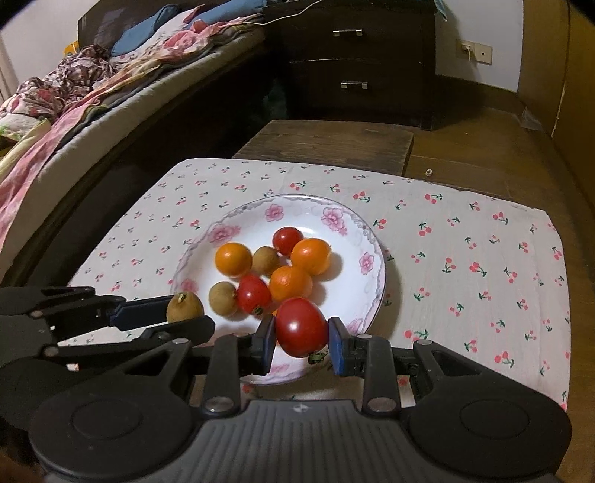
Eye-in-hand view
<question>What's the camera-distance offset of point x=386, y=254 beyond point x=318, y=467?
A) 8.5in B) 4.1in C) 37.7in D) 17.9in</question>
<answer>A) 8.5in</answer>
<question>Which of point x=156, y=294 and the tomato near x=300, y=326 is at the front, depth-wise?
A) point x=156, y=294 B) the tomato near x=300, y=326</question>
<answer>B) the tomato near x=300, y=326</answer>
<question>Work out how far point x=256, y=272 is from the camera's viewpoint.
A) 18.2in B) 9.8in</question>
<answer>B) 9.8in</answer>
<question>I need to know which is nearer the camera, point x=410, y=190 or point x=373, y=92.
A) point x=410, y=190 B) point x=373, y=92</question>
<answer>A) point x=410, y=190</answer>
